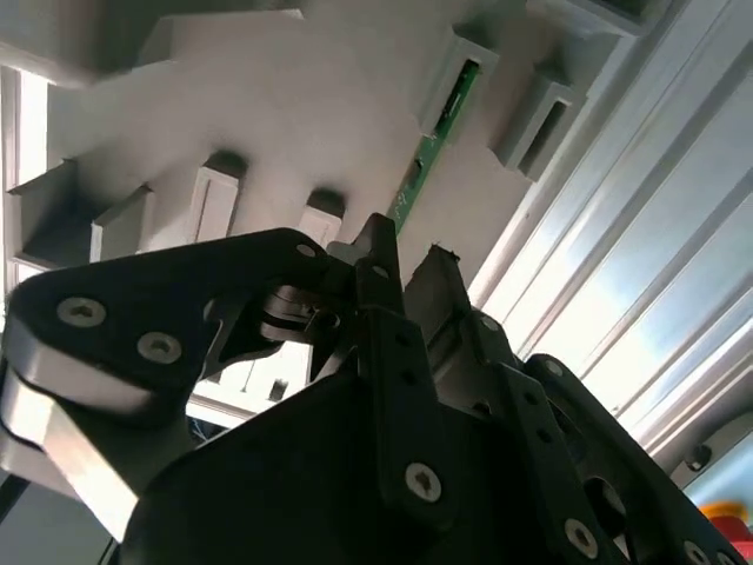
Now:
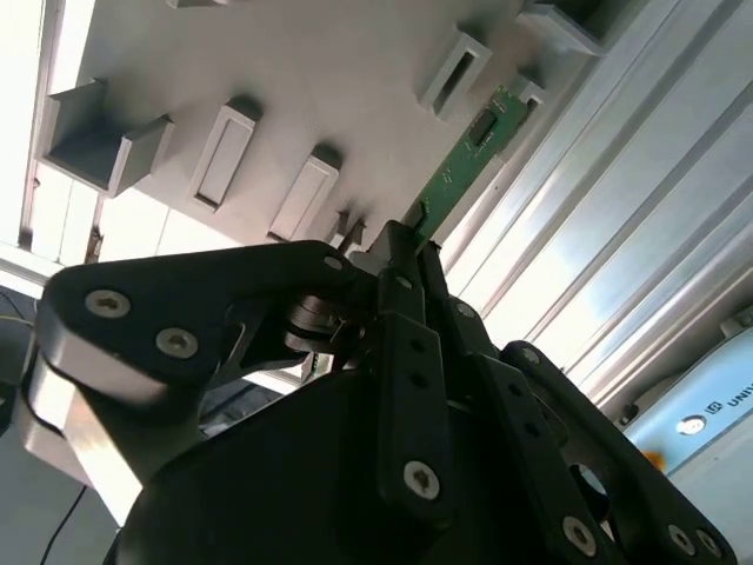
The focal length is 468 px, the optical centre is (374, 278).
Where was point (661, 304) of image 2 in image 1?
[732, 332]
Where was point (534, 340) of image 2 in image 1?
[582, 380]
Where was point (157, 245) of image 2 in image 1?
hidden
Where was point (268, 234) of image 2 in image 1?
hidden
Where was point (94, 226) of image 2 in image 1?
hidden
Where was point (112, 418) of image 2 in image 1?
on the gripper
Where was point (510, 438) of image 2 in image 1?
on the gripper
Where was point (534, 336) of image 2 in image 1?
[582, 375]
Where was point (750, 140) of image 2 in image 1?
out of view
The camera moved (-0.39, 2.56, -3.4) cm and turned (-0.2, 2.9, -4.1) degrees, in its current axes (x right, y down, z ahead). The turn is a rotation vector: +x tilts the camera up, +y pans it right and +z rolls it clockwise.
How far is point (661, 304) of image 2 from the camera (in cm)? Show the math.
Same point in image 1: (732, 332)
Lens distortion: small
Corrected for the turn = (732, 332) rotated by (0.2, -2.9, 4.1) degrees = (691, 352)
Shift in y = 352 - 304 = 48 px
Pixels from centre = 352 - 278 = 74 px
Depth = (focal length * move down - pixels from centre * move ahead) / shift = (468 * 2.56 - 74 * (-3.4)) / 48 = (1198.08 - (-251.6)) / 48 = 1449.68 / 48 = 30.2 cm
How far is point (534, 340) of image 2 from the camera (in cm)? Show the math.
Same point in image 1: (582, 380)
Lens distortion: small
Corrected for the turn = (582, 380) rotated by (0.2, -2.9, 4.1) degrees = (547, 390)
Shift in y = 390 - 340 = 50 px
Pixels from centre = 390 - 278 = 112 px
Depth = (focal length * move down - pixels from centre * move ahead) / shift = (468 * 2.56 - 112 * (-3.4)) / 50 = (1198.08 - (-380.8)) / 50 = 1578.88 / 50 = 31.6 cm
